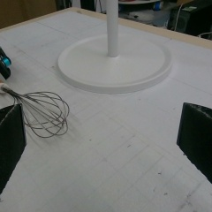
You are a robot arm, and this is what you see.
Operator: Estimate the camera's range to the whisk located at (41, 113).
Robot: 26.1 cm
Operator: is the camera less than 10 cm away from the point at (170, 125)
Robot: no
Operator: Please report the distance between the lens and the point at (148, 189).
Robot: 18.2 cm
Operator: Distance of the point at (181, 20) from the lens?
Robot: 154.2 cm
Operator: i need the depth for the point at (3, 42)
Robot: 46.8 cm
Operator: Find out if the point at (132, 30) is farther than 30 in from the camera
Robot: no
